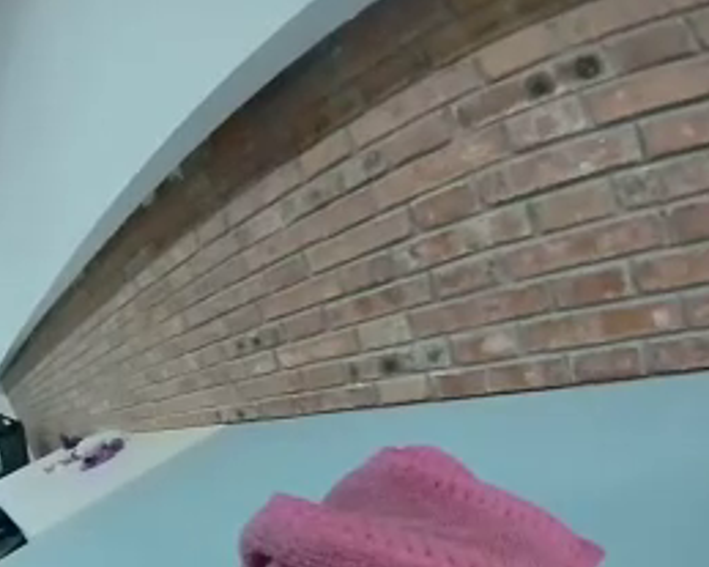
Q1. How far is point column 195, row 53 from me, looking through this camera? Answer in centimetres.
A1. about 72.1 cm

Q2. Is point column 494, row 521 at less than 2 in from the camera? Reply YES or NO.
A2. NO

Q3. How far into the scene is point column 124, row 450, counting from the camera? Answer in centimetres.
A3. about 118.0 cm

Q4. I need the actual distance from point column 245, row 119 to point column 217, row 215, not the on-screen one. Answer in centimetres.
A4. about 22.4 cm

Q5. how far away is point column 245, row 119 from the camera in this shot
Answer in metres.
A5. about 0.857 m

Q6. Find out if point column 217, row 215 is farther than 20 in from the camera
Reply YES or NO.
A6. YES

